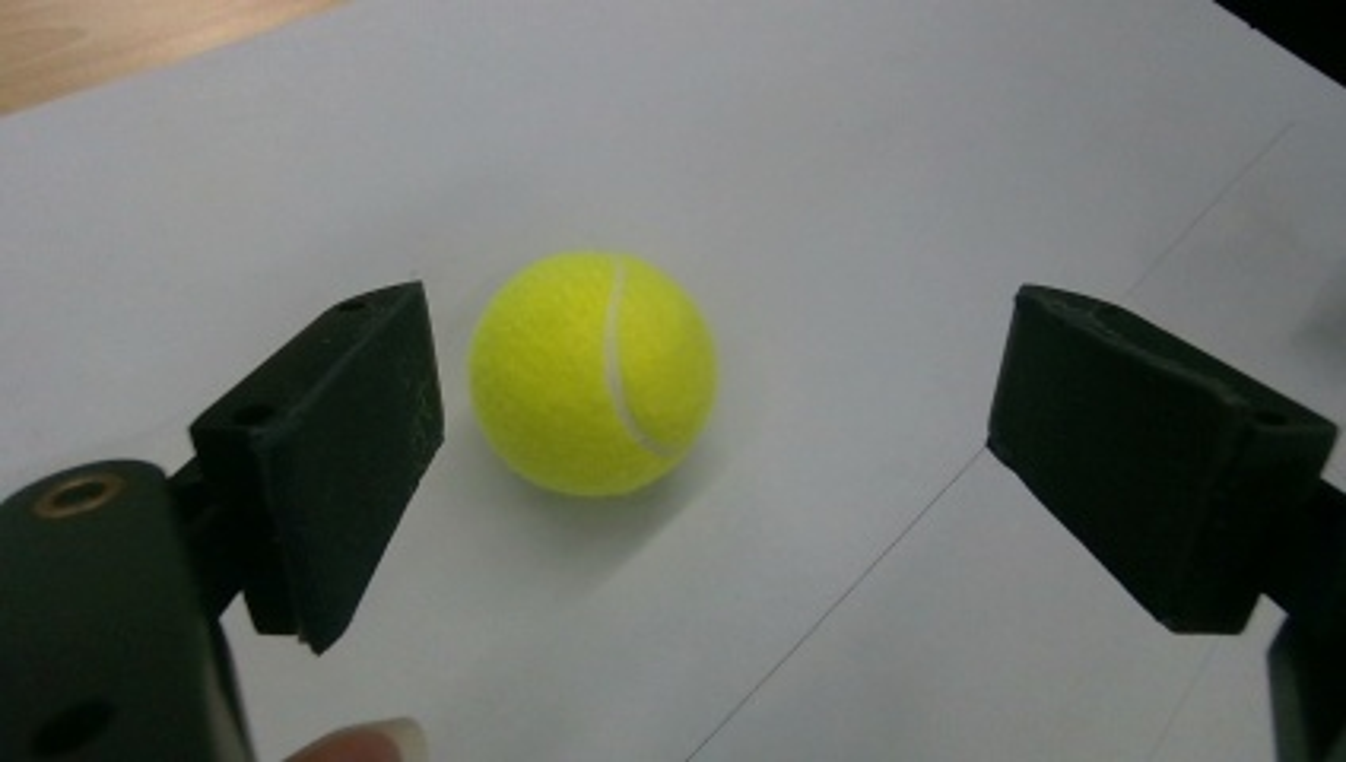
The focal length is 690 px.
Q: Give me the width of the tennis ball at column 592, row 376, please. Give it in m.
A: 0.062
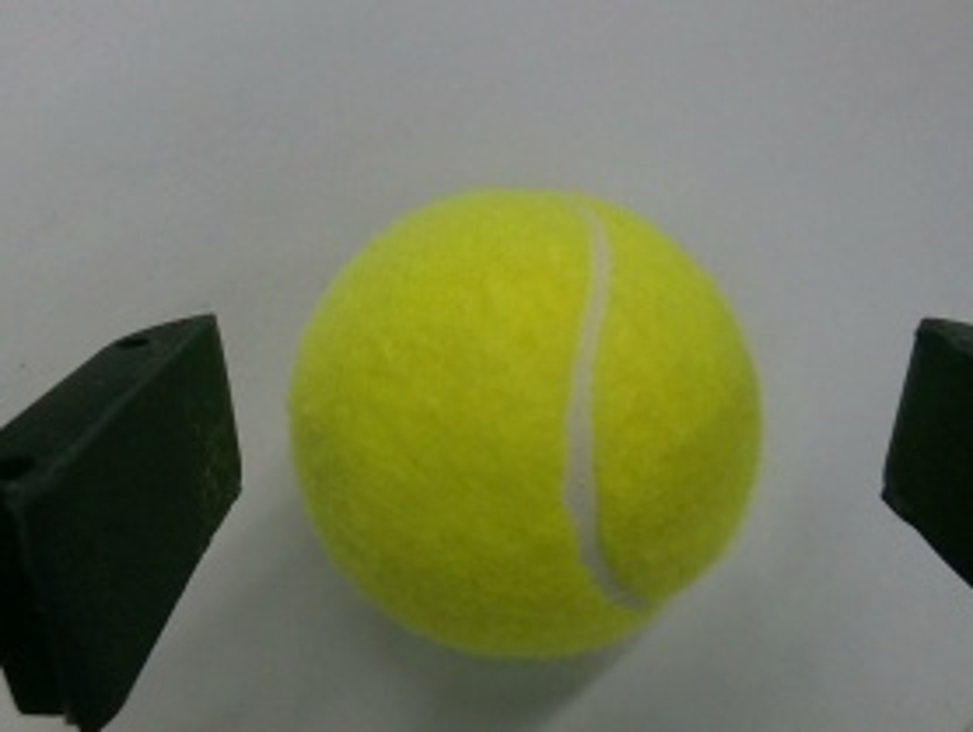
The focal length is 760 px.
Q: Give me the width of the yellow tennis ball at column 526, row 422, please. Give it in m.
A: 0.059
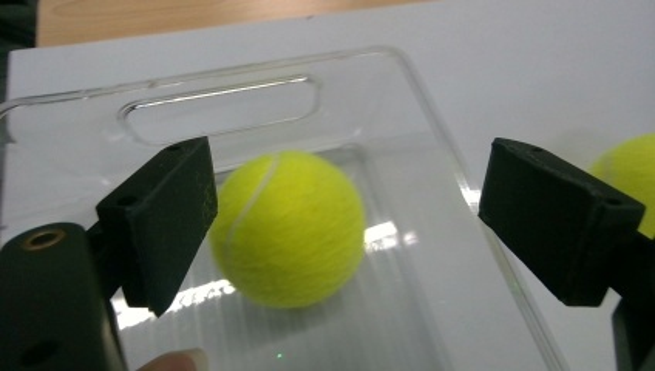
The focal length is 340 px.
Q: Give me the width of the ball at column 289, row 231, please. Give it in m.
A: 0.062
